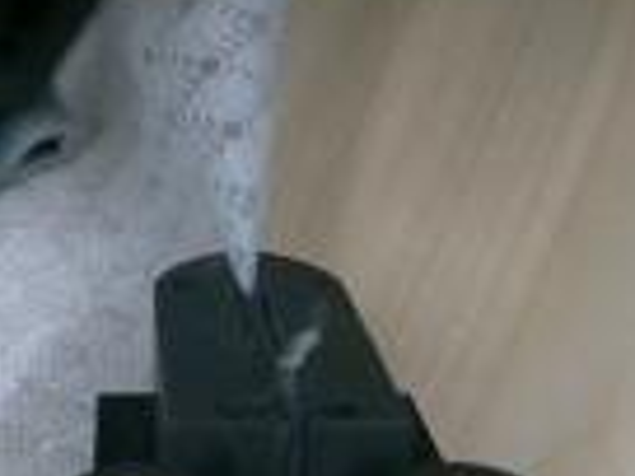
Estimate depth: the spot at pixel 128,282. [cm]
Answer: Around 10.7 centimetres.
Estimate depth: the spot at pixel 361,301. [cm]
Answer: Around 12.2 centimetres.
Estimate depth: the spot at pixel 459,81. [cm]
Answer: Around 13.7 centimetres.
